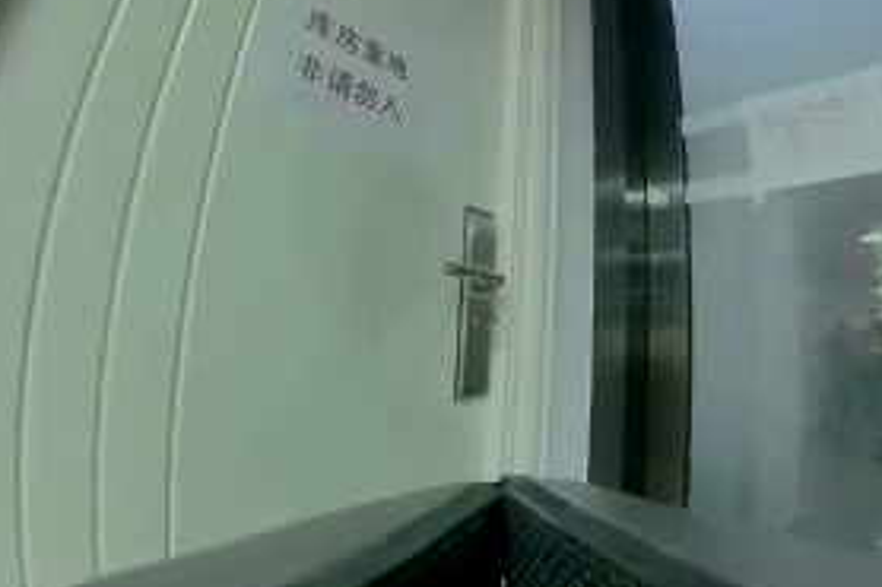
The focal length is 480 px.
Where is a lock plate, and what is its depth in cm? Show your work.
Pixel: (477, 303)
Endpoints: (472, 207), (481, 394)
Span in pixels = √((481 − 472)² + (394 − 207)²) = 187 px
Physical span ≈ 33.3 cm
Distance = focal length × physical span / span in pixels = 480 × 33.3 / 187 = 85.5 cm
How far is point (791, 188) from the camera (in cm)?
94.8
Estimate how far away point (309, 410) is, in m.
0.588
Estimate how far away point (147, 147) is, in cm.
46.7
